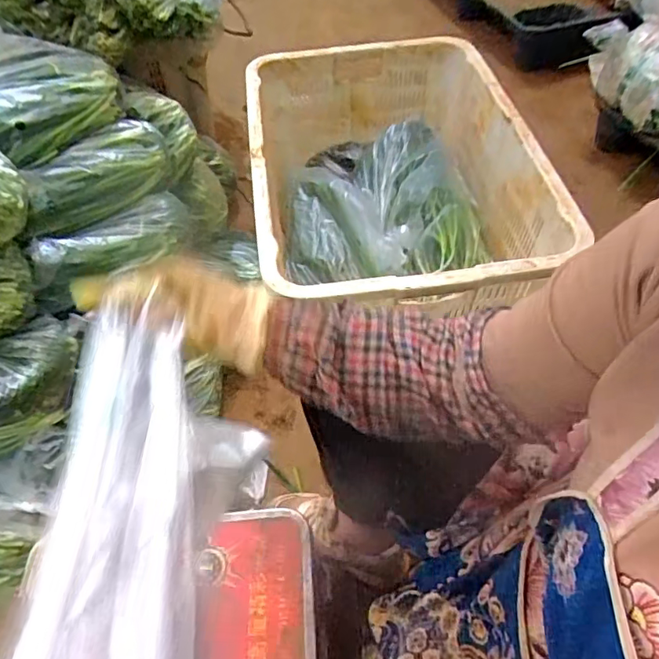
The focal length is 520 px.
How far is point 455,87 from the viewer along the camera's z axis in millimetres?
1079

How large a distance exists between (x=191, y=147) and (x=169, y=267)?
0.891 feet

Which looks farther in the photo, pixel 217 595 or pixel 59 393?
pixel 59 393

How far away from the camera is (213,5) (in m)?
1.117

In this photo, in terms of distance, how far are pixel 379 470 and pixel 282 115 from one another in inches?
31.52

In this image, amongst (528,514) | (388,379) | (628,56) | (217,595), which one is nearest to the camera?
(388,379)

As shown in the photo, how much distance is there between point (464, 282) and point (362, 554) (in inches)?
16.28

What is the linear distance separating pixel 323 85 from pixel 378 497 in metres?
0.844

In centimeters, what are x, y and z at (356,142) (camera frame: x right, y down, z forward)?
(6.3, -43.7, 121.2)

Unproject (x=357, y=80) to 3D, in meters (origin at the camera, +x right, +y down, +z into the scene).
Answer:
(0.058, -0.519, 1.083)

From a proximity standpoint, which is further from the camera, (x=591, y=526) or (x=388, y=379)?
(x=388, y=379)

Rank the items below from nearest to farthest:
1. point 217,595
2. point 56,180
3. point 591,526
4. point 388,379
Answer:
1. point 591,526
2. point 388,379
3. point 217,595
4. point 56,180

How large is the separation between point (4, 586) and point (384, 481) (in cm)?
56.8

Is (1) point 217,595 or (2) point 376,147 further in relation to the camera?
(2) point 376,147

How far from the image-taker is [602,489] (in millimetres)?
288

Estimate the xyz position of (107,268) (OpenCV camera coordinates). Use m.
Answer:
(-0.378, -0.104, 0.885)

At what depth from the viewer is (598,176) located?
1332 mm

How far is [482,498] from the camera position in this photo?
0.471 m

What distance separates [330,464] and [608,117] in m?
1.116

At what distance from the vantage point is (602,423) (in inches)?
11.58

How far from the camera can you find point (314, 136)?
1.174m

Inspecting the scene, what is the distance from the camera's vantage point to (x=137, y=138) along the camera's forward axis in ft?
3.050

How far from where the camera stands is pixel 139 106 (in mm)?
1008
